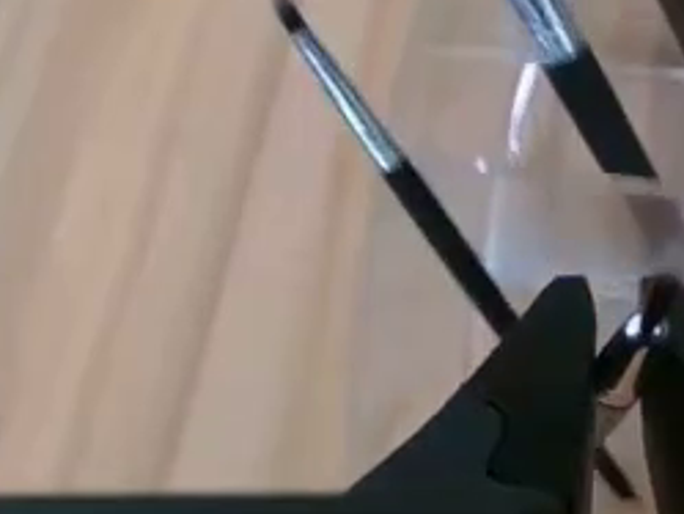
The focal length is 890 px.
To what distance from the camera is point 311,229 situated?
0.258 m

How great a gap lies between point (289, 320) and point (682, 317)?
0.561ft

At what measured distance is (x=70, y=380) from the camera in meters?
0.266

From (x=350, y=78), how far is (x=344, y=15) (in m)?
0.023

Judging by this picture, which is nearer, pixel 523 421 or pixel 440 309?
pixel 523 421

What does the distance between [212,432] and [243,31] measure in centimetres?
12.2

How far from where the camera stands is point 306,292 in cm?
25.2

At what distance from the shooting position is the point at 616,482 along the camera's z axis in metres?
0.209

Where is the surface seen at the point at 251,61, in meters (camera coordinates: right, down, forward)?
(-0.027, -0.060, 0.283)

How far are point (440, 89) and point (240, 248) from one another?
7.3 cm

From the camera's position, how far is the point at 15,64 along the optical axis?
0.309 m

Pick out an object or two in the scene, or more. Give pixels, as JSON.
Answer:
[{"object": "thin dark brush", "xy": [385, 163]}]

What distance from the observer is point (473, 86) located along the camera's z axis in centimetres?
25.5

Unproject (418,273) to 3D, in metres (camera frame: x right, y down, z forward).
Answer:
(0.021, 0.004, 0.243)

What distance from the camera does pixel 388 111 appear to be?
262 millimetres

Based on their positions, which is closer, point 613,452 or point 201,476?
point 613,452

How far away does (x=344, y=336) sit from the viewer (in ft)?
0.804

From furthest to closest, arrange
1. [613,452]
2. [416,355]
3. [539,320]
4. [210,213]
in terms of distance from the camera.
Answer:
1. [210,213]
2. [416,355]
3. [613,452]
4. [539,320]
